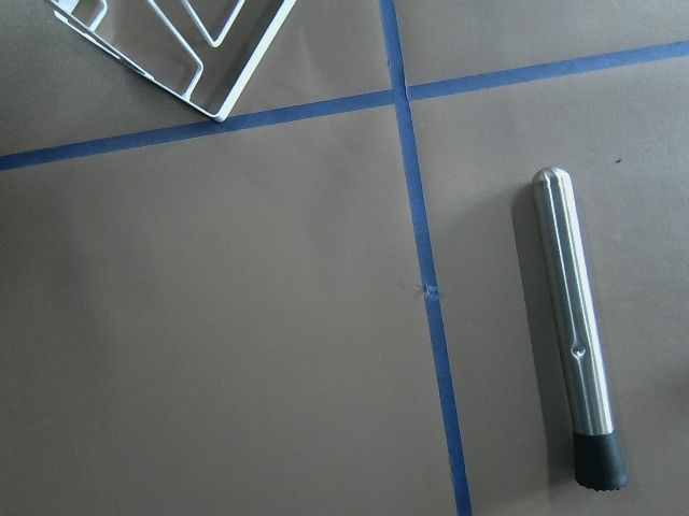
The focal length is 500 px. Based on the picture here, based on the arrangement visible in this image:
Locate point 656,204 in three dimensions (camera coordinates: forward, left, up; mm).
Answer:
(333, -207, 37)

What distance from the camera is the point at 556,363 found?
338 mm

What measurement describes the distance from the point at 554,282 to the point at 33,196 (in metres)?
0.356

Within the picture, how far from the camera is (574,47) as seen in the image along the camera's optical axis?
0.331 metres

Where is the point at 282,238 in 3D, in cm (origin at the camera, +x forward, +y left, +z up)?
(34.1, 4.3, 1.6)

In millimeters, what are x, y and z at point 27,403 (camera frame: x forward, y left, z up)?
(348, 222, -100)

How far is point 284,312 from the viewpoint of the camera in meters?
0.342

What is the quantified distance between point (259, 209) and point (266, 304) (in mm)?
66

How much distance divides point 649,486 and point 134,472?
354mm

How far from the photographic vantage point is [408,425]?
342mm

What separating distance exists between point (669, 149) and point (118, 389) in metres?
0.406

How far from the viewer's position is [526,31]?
33.2cm

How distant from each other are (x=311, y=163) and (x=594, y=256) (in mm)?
200

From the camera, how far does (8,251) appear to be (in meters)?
0.346

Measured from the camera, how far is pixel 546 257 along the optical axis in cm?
32.7

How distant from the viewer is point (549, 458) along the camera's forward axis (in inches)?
13.36

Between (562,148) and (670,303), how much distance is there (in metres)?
0.127

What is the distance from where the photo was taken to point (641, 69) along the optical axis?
330 millimetres
